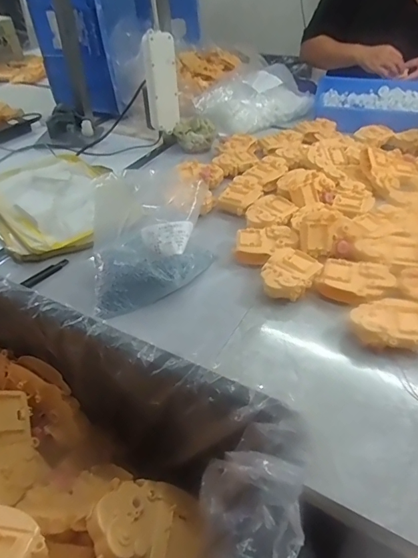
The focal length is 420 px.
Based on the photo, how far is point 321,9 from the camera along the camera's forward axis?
228.6 cm

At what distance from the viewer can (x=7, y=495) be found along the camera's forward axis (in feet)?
1.123

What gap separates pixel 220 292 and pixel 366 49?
3.190 feet

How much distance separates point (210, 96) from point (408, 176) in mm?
499

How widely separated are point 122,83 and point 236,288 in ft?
2.395

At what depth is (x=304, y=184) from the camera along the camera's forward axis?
736mm

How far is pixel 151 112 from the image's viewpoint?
35.13 inches

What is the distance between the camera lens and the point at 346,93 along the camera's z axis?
1.172m

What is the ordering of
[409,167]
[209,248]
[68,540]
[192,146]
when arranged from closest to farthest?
1. [68,540]
2. [209,248]
3. [409,167]
4. [192,146]

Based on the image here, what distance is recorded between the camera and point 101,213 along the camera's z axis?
1.843ft

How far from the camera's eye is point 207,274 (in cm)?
66.4

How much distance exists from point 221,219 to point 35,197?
0.352 meters

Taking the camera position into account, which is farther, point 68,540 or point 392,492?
point 392,492

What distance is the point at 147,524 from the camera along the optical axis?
0.324 meters

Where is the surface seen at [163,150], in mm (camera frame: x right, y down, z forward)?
(-109, -305, 997)

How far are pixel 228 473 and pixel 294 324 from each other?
31.8 cm

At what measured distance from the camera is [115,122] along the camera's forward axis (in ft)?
3.755

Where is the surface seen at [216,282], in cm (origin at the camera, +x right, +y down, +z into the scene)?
(1.2, 0.6, 64.9)

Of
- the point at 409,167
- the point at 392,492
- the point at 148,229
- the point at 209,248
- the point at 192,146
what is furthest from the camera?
the point at 192,146

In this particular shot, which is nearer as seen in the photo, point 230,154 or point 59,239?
point 59,239

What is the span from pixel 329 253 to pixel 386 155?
0.335 metres

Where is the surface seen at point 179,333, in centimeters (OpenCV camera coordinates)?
(-4.0, 7.5, 57.9)

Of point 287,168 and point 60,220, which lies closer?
point 60,220
